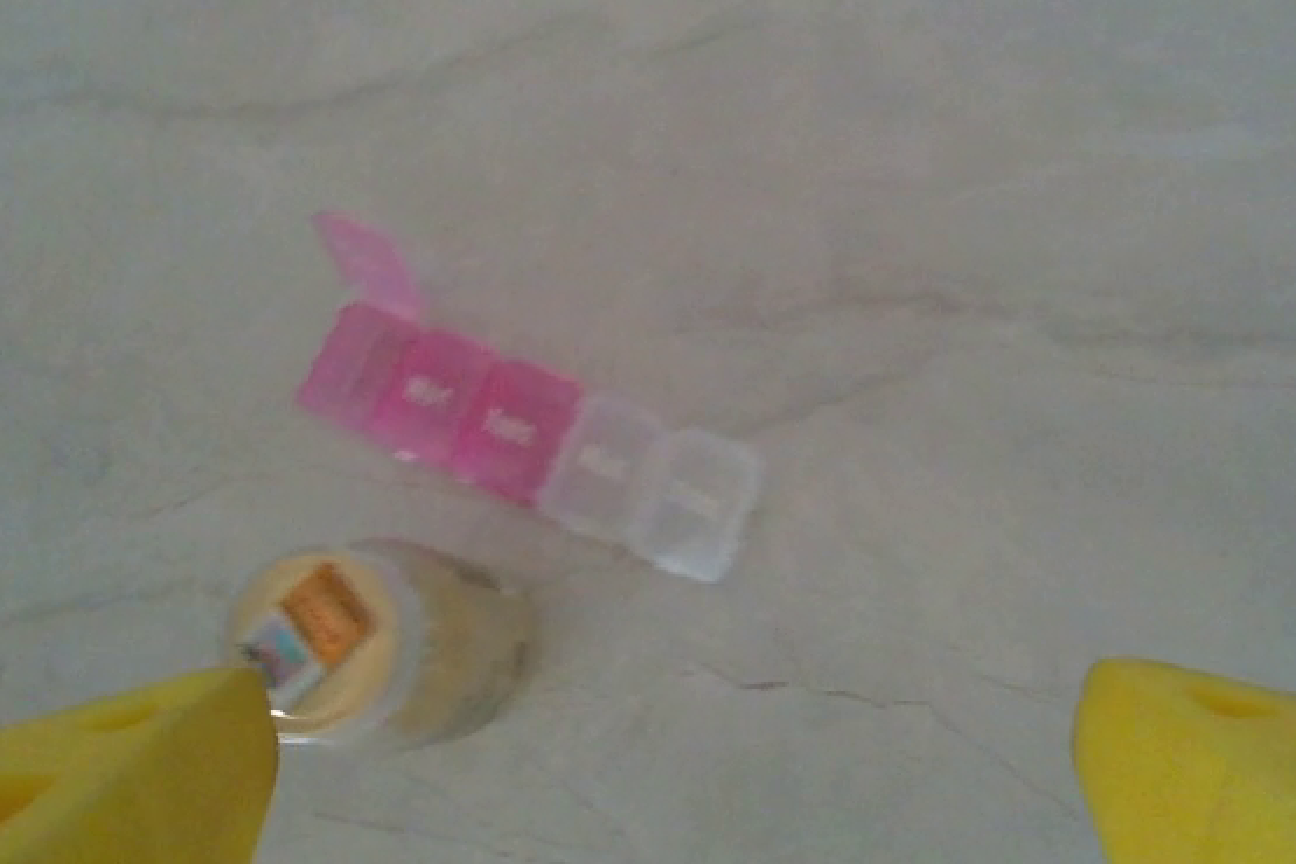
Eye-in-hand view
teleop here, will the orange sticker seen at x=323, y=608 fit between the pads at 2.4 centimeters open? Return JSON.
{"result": true}
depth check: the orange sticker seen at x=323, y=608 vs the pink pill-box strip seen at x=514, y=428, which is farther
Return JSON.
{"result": "pink pill-box strip"}
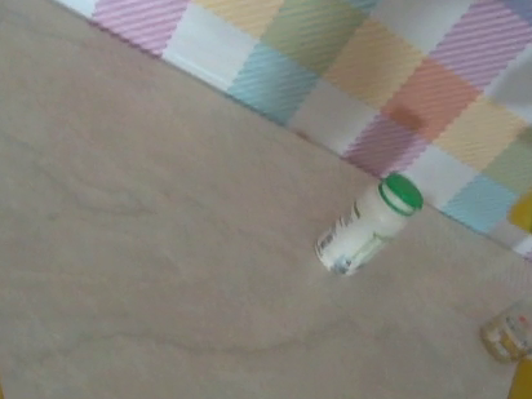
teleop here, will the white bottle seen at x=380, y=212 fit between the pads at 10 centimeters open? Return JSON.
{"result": true}
